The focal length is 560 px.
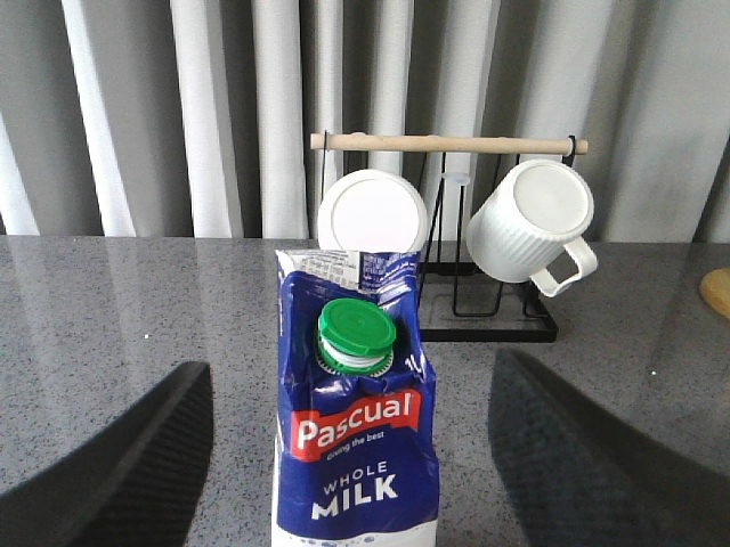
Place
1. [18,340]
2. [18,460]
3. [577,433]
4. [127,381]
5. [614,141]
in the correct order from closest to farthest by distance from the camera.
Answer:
[577,433] → [18,460] → [127,381] → [18,340] → [614,141]

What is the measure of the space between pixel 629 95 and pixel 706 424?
39.5 cm

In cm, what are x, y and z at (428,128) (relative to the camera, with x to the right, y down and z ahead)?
(7.4, -14.5, 66.3)

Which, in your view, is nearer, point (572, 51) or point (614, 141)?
point (572, 51)

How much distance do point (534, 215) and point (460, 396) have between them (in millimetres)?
157

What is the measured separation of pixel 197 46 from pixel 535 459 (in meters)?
0.583

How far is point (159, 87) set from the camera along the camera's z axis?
62.9cm

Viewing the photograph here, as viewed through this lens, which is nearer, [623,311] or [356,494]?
[356,494]

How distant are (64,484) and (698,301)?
0.666 m

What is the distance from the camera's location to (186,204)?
706 millimetres

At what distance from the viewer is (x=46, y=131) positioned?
0.637m

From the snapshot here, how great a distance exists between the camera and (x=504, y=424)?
10.8 cm

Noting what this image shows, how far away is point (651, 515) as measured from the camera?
6.0 centimetres

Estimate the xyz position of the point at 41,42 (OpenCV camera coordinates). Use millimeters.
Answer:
(-344, -221, 603)

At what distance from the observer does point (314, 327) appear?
220mm

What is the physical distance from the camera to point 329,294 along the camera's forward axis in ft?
0.761

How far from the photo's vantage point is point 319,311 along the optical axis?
0.739 ft

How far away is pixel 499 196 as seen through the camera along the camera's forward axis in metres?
0.462

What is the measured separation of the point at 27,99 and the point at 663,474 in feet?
2.301

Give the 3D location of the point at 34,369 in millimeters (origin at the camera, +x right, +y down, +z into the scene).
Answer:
(-273, 98, 470)

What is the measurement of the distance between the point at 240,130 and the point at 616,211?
1.563 ft

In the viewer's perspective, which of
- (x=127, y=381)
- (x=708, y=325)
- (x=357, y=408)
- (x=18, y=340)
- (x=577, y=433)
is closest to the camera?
(x=577, y=433)
